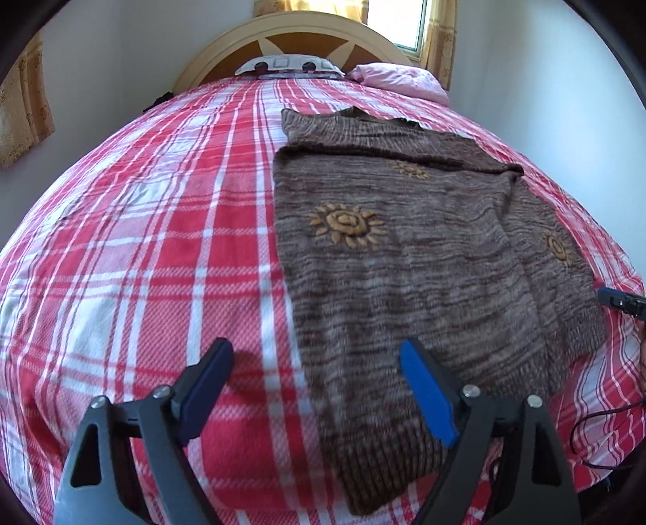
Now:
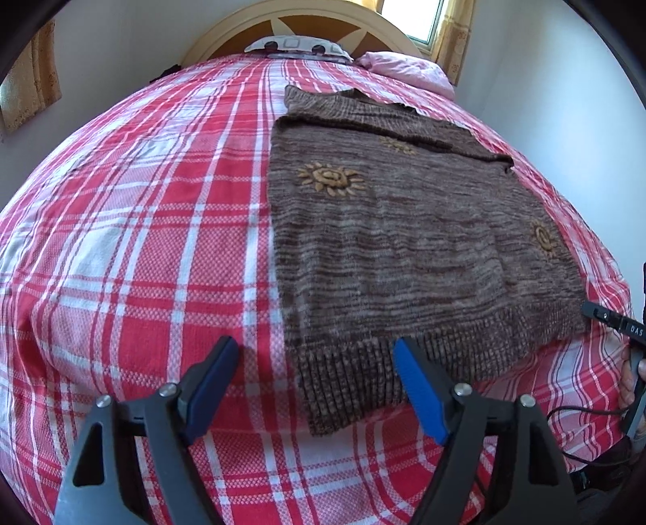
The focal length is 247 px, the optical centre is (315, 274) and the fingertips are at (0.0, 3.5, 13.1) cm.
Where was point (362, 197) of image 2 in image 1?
[386, 245]
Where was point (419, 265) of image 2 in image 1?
[455, 323]
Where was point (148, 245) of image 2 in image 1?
[148, 323]
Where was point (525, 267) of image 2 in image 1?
[543, 290]
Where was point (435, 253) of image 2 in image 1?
[469, 304]
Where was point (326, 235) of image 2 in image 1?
[352, 303]
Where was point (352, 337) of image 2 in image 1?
[392, 422]
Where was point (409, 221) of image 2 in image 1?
[438, 268]
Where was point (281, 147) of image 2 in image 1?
[285, 186]
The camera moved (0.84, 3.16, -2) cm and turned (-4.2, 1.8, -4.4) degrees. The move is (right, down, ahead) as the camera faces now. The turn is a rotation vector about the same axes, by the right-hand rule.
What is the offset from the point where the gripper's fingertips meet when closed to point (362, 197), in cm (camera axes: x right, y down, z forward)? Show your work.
In image 1: (386, 245)
Lens distortion: too large to triangulate
Depth by eye: about 18.5 cm
Right of the camera: about 3.7 cm
Down from the camera: about -6.1 cm
From the fingertips = (right, down, depth) - fingertips = (3.7, -6.1, 18.5) - (0.0, 3.5, 13.1) = (3.7, -9.6, 5.4) cm
Is that point where the fingertips would close? no
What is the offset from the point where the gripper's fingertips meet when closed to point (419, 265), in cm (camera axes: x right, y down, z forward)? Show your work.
In image 1: (455, 323)
Lens distortion: too large to triangulate
Depth by eye: about 15.4 cm
Right of the camera: about 6.9 cm
Down from the camera: about -0.6 cm
From the fingertips = (right, down, depth) - fingertips = (6.9, -0.6, 15.4) - (0.0, 3.5, 13.1) = (6.9, -4.1, 2.3) cm
Is that point where the fingertips would close? no
